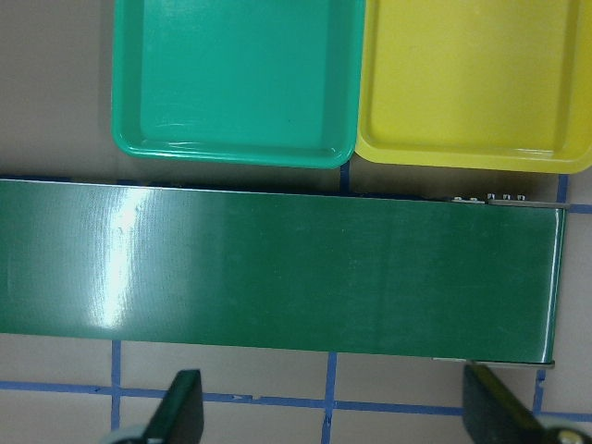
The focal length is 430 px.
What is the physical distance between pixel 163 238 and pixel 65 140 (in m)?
0.17

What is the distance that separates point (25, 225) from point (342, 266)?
1.008ft

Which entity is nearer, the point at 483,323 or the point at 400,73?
the point at 483,323

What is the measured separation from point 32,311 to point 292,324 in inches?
10.06

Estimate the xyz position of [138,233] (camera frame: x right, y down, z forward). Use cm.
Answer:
(-15.3, 1.1, 41.2)

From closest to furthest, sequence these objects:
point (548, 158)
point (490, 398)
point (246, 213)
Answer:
point (490, 398), point (246, 213), point (548, 158)

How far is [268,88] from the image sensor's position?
1.497ft

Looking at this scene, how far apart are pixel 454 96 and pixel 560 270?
204 mm

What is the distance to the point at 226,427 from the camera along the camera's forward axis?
19.54 inches

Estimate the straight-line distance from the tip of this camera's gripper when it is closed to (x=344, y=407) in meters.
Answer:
0.37

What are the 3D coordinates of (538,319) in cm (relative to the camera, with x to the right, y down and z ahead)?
(23.2, 9.4, 41.3)

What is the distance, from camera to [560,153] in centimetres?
45.3

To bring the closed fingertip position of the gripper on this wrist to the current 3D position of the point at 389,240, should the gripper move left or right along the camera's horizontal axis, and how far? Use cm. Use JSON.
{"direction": "right", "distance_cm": 7.5}

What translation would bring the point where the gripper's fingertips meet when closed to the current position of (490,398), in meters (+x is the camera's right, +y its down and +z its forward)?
(0.044, -0.007, -0.036)

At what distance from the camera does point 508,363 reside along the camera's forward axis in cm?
41.6

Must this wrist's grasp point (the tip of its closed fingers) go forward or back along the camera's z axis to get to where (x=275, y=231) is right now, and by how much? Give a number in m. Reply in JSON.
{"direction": "forward", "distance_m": 0.249}

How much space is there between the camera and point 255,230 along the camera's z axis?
0.41 m

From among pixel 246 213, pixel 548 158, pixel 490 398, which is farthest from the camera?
pixel 548 158

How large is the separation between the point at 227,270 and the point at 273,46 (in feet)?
0.78

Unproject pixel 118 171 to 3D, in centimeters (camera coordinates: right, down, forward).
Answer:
(-19.6, -5.5, 47.1)

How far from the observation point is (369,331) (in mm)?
416

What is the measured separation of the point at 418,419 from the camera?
1.613 ft

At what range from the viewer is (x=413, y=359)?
48.5 cm

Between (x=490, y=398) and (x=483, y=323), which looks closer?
(x=490, y=398)

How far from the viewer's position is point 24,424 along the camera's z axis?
1.641ft

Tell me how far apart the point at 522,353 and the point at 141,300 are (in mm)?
373

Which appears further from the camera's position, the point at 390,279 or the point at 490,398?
the point at 390,279
